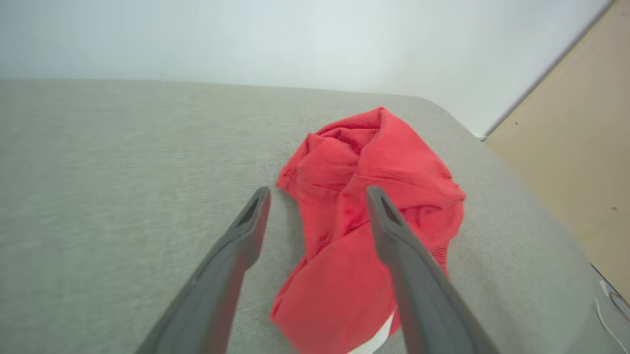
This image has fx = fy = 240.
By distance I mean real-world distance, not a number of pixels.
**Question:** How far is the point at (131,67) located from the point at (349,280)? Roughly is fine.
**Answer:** 51 centimeters

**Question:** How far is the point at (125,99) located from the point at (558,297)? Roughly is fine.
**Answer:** 60 centimeters

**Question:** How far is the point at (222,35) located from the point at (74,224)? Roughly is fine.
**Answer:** 41 centimeters

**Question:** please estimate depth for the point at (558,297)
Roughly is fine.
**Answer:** 31 centimeters

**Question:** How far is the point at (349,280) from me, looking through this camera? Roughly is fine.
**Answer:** 14 centimeters

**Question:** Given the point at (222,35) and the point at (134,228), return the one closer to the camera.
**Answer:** the point at (134,228)

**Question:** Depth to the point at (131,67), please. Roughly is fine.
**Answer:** 41 centimeters

